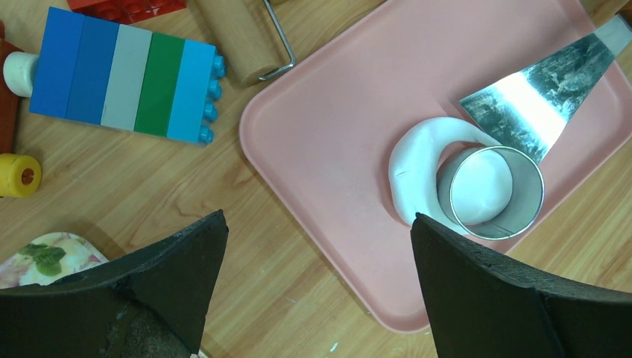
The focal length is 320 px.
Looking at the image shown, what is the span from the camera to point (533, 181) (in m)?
0.240

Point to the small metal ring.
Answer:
(531, 196)

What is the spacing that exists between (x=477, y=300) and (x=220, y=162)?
19.5 cm

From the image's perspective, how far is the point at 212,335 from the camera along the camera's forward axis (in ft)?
0.773

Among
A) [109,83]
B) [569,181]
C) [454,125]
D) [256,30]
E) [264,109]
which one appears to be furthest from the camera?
[569,181]

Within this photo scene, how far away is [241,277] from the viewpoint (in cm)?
23.9

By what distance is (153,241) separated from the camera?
228 mm

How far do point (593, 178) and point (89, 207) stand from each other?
0.420 metres

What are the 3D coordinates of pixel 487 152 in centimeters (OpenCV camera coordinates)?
(13.4, -2.4, 26.0)

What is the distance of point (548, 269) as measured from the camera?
28.6cm

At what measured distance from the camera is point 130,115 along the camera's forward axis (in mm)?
197

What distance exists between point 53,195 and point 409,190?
0.817 ft

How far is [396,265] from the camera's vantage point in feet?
0.849

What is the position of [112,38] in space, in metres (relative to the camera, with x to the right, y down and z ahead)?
(-0.128, -0.088, 0.195)

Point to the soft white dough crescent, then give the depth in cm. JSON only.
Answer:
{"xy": [413, 165], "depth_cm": 24.0}

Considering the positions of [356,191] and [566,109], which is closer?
[356,191]

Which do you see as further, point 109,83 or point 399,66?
point 399,66

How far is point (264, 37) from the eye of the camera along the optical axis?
0.241 m

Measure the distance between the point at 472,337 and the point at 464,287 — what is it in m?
0.014
